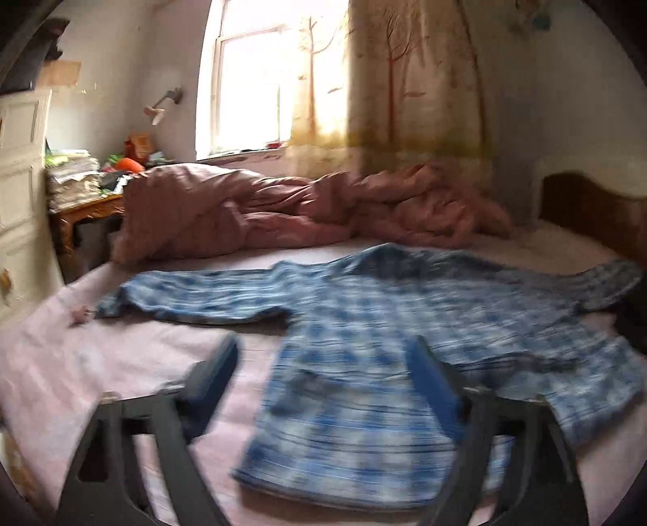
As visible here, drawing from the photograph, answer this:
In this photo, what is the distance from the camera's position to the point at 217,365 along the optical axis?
0.084 metres

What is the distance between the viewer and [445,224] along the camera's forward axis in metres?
0.733

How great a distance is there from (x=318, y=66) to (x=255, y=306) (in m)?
1.356

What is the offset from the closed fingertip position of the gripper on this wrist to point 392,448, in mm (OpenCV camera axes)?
(62, 121, 39)

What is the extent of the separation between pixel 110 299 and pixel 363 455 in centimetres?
50.6

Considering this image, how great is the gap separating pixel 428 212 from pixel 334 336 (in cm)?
61.5

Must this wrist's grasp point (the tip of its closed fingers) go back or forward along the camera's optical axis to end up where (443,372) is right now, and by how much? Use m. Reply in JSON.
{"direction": "back", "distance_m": 0.052}

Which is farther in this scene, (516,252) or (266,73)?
(266,73)

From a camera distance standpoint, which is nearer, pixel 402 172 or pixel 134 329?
pixel 134 329

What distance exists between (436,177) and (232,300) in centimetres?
90.3

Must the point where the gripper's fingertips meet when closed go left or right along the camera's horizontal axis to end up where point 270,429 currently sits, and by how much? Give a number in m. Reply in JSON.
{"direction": "left", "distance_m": 0.045}

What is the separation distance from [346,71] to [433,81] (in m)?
0.469

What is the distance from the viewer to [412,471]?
14.6 centimetres

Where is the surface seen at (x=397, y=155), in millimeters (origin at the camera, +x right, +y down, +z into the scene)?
(397, -606, 1179)

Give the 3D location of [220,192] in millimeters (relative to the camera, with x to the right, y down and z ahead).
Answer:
(-294, -224, 653)

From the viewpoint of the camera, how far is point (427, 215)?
2.471ft

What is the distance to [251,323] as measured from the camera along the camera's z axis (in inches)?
14.43

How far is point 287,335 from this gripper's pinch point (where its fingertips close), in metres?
0.215

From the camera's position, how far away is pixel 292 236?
72.1 centimetres

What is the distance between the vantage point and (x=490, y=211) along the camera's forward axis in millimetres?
867

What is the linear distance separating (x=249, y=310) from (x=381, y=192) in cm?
61.3

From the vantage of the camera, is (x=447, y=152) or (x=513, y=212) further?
(x=513, y=212)

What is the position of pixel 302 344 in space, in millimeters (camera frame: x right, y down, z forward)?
(-25, 96, 313)

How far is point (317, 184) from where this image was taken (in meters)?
0.769

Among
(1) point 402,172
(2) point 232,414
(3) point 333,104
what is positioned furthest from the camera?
(3) point 333,104

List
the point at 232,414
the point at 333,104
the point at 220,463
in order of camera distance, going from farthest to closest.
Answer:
1. the point at 333,104
2. the point at 232,414
3. the point at 220,463

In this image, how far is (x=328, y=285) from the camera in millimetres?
477
